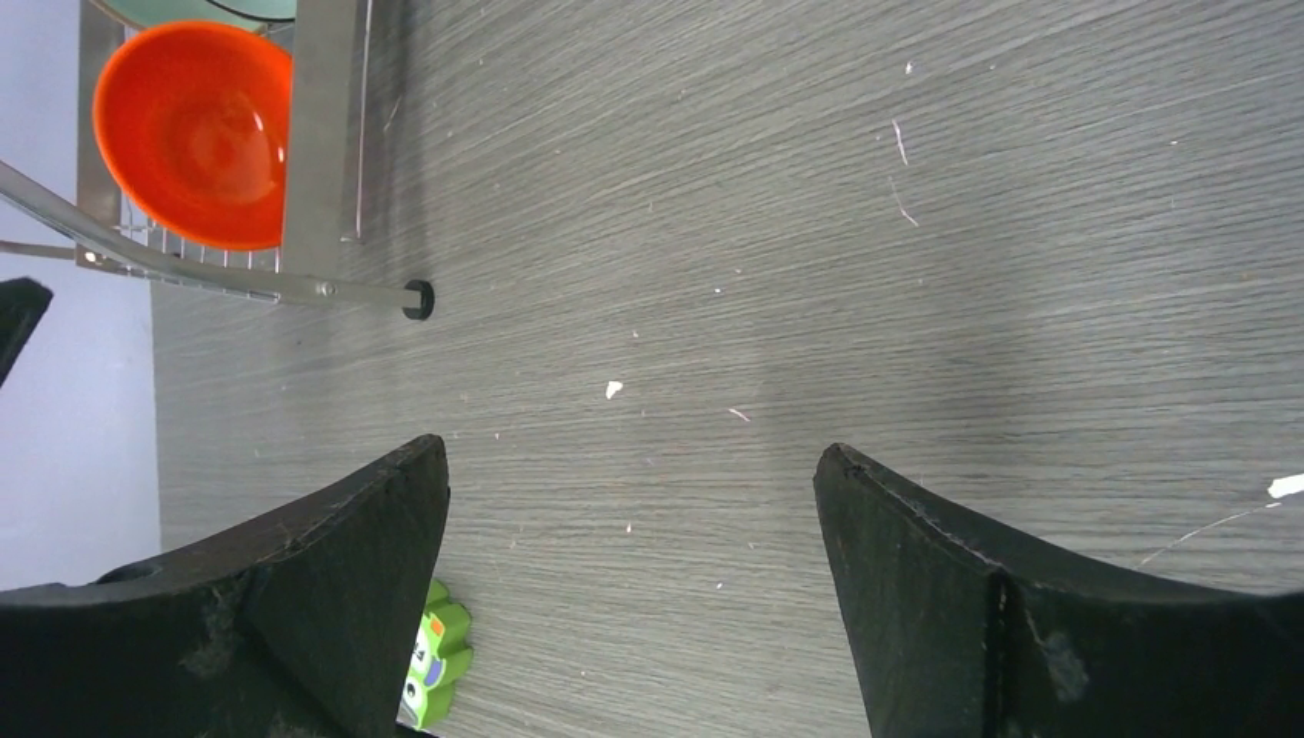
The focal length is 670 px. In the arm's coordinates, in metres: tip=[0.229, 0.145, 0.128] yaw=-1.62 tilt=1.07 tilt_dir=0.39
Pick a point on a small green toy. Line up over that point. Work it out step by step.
Small green toy: at (442, 654)
Where the gripper would land: (833, 438)
Gap right in the picture ~ -0.212 m
Gap up in the picture ~ -0.120 m
Picture right, in the arm's axes = (cos(yaw), sin(yaw)) = (cos(-1.62), sin(-1.62)) = (-0.049, -0.999)
Picture up, in the arm's axes = (-sin(yaw), cos(yaw)) = (0.999, -0.049)
Move = gap right * picture right + gap up * picture up = -0.212 * (-0.049, -0.999) + (-0.120) * (0.999, -0.049) = (-0.109, 0.218) m
New position = tip + move = (0.229, 0.145) + (-0.109, 0.218) = (0.120, 0.363) m
Length of the move = sqrt((-0.109)**2 + 0.218**2) = 0.244 m
Lined up already (within 0.02 m)? 0.244 >= 0.02, so no
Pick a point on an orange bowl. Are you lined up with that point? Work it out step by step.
Orange bowl: at (192, 91)
Where the gripper would land: (833, 438)
Gap right in the picture ~ -0.281 m
Gap up in the picture ~ 0.169 m
Picture right, in the arm's axes = (cos(yaw), sin(yaw)) = (cos(-1.62), sin(-1.62)) = (-0.049, -0.999)
Picture up, in the arm's axes = (-sin(yaw), cos(yaw)) = (0.999, -0.049)
Move = gap right * picture right + gap up * picture up = -0.281 * (-0.049, -0.999) + 0.169 * (0.999, -0.049) = (0.183, 0.272) m
New position = tip + move = (0.229, 0.145) + (0.183, 0.272) = (0.412, 0.417) m
Length of the move = sqrt(0.183**2 + 0.272**2) = 0.328 m
Lined up (within 0.02 m)? 0.328 >= 0.02, so no
